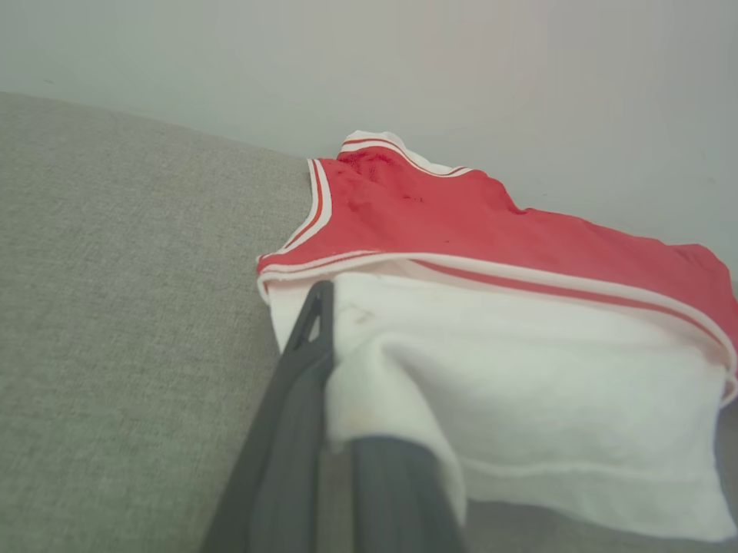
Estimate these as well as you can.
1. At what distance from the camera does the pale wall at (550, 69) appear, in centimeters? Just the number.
44.7
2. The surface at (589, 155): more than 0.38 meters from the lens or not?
Yes.
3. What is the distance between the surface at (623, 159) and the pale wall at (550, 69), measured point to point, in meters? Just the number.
0.184
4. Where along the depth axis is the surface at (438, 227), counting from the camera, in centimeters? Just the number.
29.3
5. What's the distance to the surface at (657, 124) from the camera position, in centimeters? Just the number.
50.3
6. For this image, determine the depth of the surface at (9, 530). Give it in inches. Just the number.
4.2
